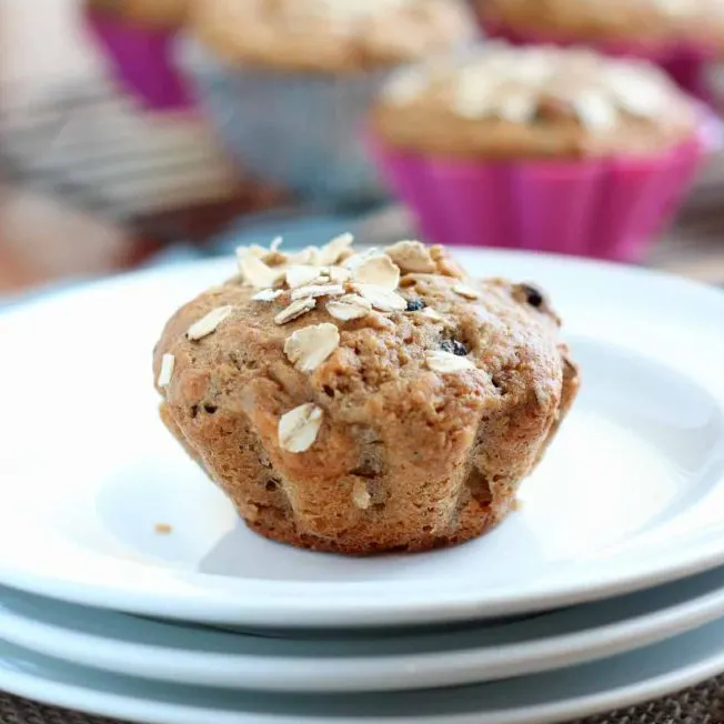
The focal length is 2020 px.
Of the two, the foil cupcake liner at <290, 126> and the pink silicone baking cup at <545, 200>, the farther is the foil cupcake liner.
